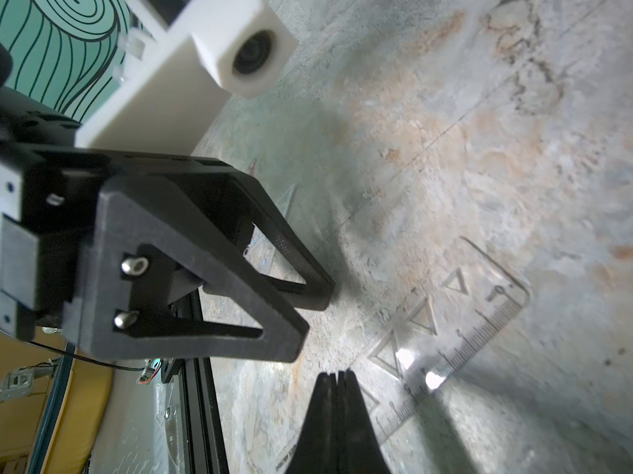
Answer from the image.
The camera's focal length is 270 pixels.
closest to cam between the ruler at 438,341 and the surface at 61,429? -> The ruler at 438,341
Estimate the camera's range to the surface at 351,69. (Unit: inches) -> ~6.6 inches
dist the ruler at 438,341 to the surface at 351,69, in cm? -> ~15.4 centimeters
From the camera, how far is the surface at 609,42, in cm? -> ~7.2 centimeters
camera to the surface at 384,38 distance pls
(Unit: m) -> ~0.149 meters
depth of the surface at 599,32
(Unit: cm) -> ~7.4 centimeters
